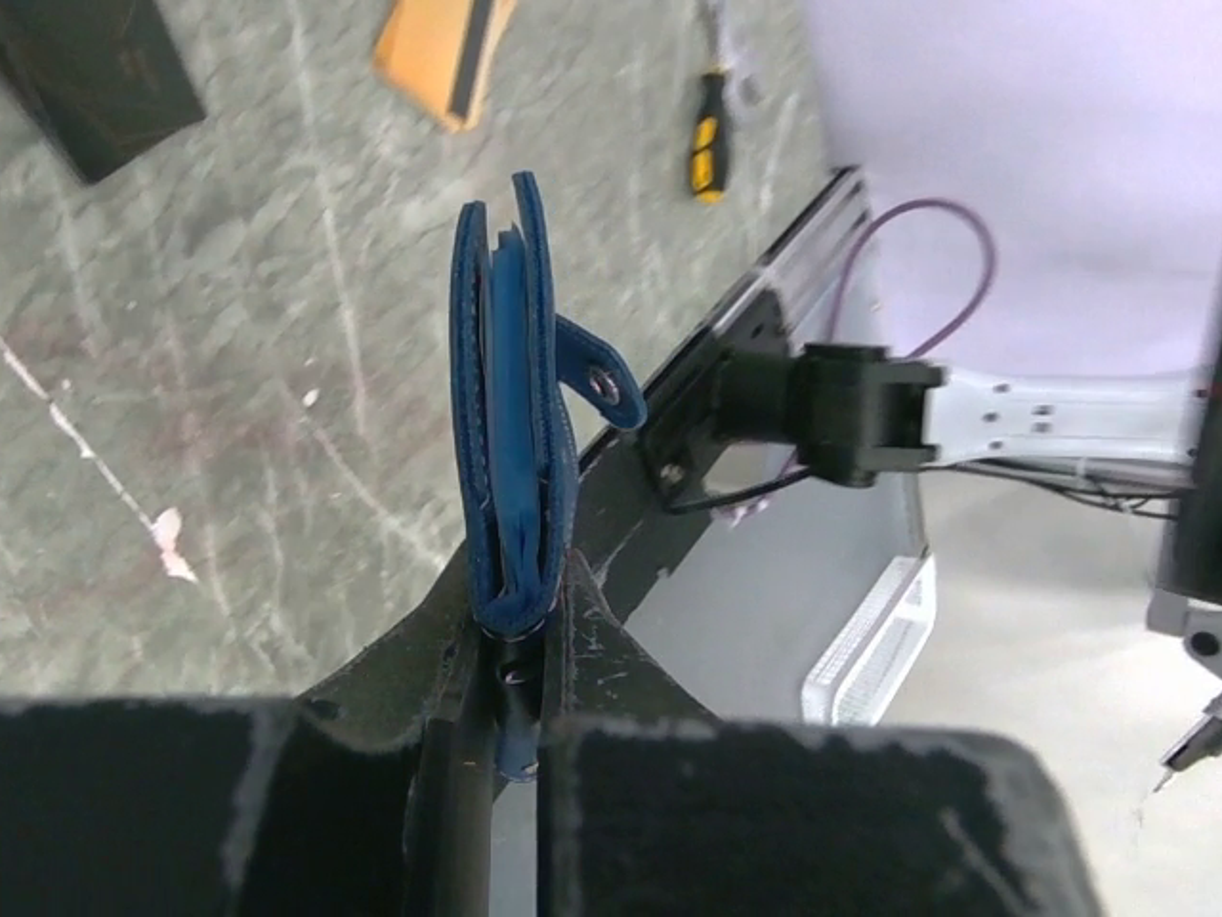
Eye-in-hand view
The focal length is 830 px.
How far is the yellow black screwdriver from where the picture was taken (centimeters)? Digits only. 53.8
